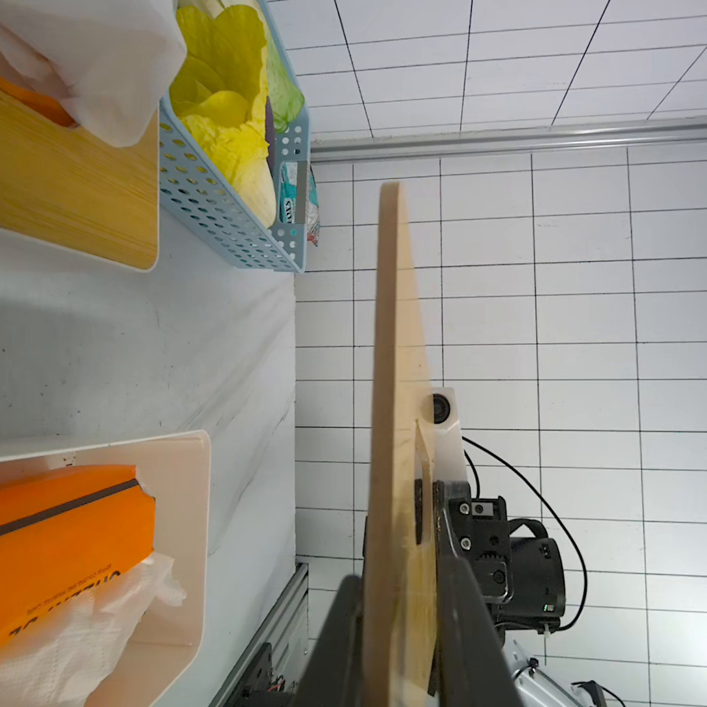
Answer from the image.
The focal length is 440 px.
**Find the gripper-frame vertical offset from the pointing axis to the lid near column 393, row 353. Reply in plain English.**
The TCP, moving up or down in the gripper's frame to center on the lid near column 393, row 353, needs to go 0.044 meters up.

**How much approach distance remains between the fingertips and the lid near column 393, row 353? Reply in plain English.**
In the pointing direction, the distance still to close between the jaws and the lid near column 393, row 353 is 0.019 meters.

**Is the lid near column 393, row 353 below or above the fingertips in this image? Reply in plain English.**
In the image, the lid near column 393, row 353 is above the fingertips.

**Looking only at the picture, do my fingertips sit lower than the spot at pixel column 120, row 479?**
Yes.

